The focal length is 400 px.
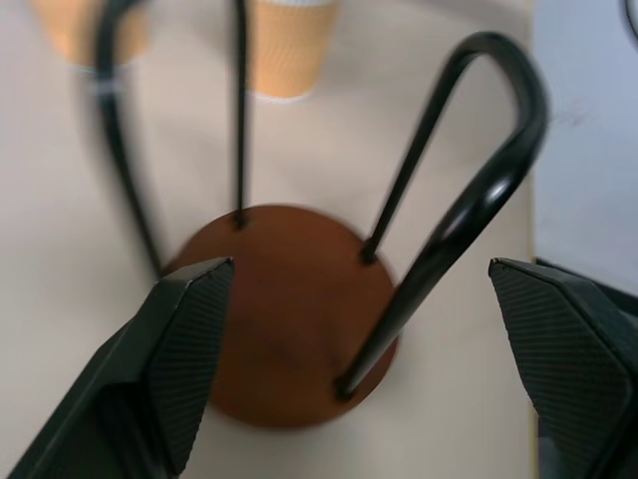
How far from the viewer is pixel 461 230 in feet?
0.24

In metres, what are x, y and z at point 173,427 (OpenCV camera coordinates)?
(-0.025, 0.032, 0.066)

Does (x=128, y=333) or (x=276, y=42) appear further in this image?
(x=276, y=42)

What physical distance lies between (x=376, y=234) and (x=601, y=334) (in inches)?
4.63

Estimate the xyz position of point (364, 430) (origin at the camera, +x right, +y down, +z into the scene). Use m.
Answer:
(0.017, 0.072, 0.149)

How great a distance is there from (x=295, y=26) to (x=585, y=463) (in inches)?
8.78

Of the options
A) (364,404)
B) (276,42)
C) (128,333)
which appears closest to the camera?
(128,333)

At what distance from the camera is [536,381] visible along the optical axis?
81 mm

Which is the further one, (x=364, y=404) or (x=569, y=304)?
(x=364, y=404)

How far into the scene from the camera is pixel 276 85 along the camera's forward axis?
0.25 metres

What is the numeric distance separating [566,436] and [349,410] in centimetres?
9.1

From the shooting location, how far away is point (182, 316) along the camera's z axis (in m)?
0.07

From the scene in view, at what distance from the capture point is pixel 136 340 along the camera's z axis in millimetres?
63

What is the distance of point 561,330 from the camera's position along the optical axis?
72 millimetres

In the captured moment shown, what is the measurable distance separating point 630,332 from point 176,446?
0.08 m

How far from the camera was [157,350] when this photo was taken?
62 millimetres

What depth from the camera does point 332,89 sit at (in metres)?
0.27
